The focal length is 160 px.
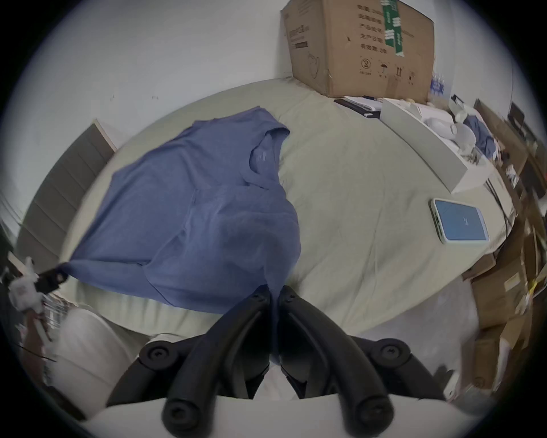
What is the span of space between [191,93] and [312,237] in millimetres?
1179

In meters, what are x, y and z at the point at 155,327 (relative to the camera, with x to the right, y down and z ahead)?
(-0.158, 0.146, 0.147)

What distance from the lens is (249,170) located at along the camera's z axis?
0.250 m

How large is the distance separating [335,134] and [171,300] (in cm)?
39.5

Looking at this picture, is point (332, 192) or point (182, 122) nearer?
point (332, 192)

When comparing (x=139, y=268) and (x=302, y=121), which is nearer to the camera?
(x=139, y=268)

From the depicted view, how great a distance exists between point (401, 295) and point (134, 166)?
2.107ft

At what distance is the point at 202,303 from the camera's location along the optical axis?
15.3 centimetres

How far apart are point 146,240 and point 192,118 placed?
0.571m

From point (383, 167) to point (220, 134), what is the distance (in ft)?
1.147

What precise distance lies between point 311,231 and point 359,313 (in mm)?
107

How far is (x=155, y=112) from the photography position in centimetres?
78.4

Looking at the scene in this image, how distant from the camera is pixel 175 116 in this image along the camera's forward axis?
66.4cm

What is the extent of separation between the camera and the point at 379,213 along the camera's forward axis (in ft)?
0.600

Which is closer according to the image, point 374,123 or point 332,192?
point 332,192

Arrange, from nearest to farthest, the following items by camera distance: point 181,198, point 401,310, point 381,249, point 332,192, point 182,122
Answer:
point 401,310 → point 381,249 → point 332,192 → point 181,198 → point 182,122

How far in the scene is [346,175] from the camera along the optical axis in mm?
225

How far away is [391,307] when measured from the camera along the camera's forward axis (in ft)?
0.405

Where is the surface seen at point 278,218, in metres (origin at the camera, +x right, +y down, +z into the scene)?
(0.006, -0.001, 0.194)

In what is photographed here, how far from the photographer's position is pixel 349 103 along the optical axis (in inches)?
14.93

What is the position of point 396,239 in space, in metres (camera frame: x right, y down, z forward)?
(0.150, 0.025, 0.160)

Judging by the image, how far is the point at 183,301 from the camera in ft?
0.506

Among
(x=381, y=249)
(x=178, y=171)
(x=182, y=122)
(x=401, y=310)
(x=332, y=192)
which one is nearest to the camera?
(x=401, y=310)
